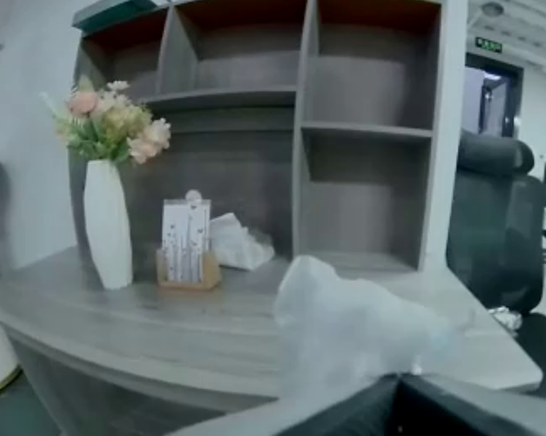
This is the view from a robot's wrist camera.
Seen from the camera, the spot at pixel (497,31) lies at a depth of 176.2 cm.
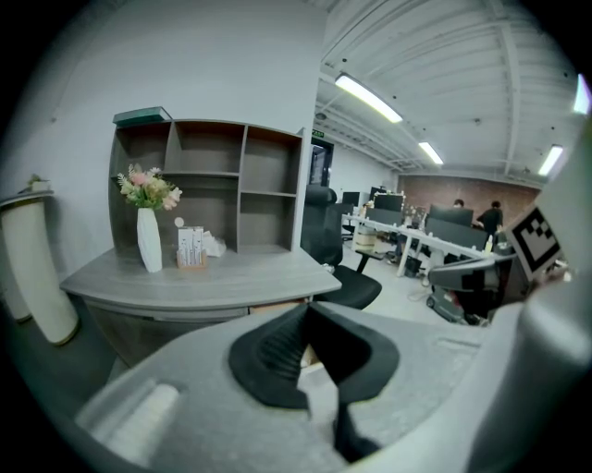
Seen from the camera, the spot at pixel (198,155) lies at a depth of 50.1 cm.
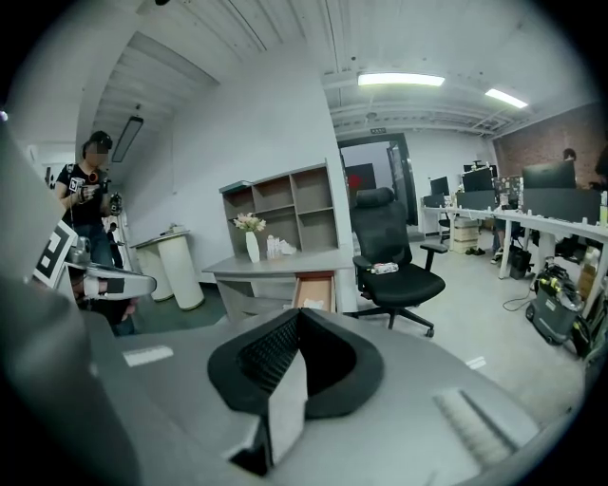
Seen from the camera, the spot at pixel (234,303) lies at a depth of 105.1 cm.
